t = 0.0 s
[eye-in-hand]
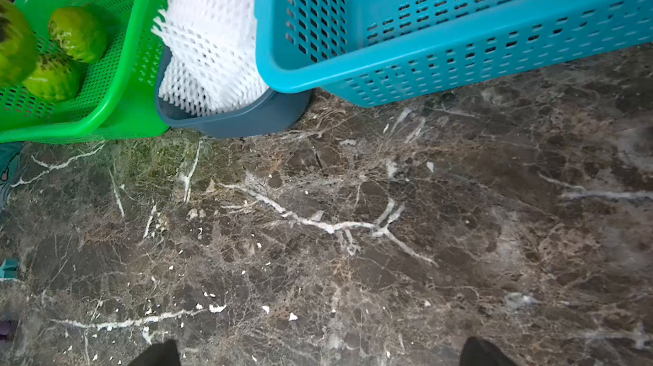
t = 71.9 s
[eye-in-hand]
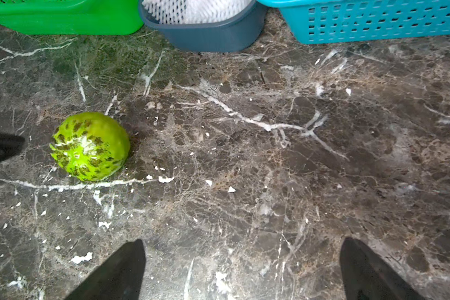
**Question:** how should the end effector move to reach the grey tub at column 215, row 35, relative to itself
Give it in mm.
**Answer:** left: 29, up: 53 and forward: 217

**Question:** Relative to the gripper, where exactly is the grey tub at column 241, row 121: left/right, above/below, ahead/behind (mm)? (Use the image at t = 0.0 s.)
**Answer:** left: 67, up: 12 and forward: 207

